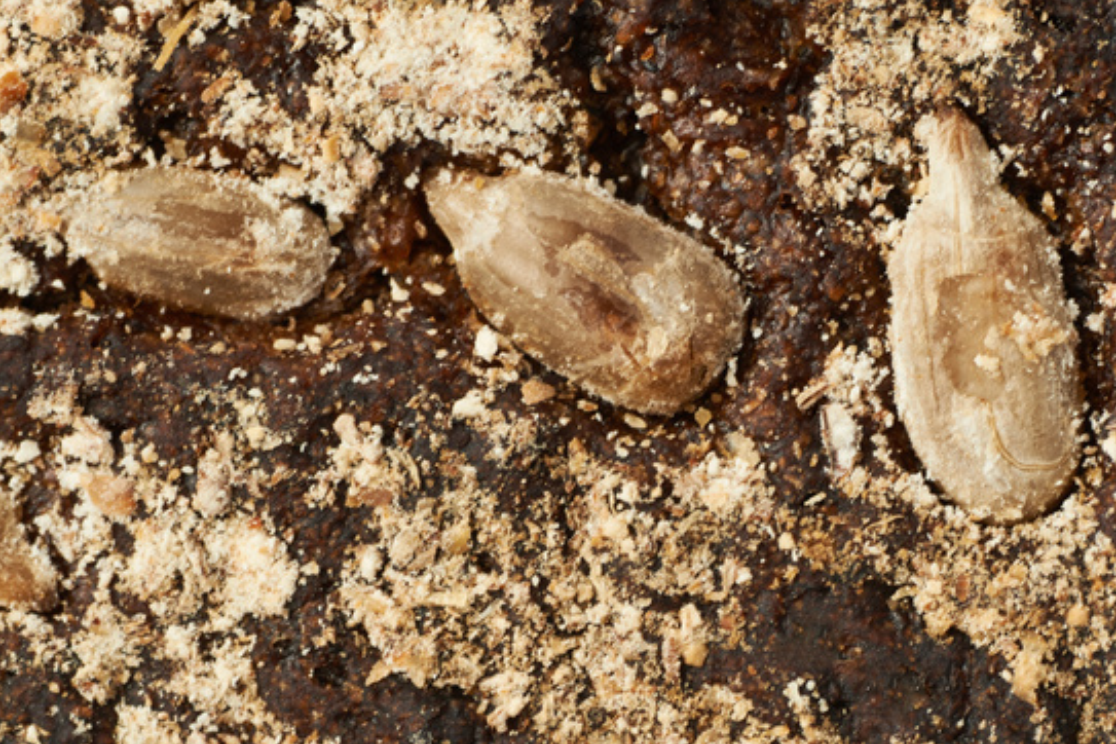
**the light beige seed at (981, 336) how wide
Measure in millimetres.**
5mm

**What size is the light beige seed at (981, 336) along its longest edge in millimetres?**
12mm

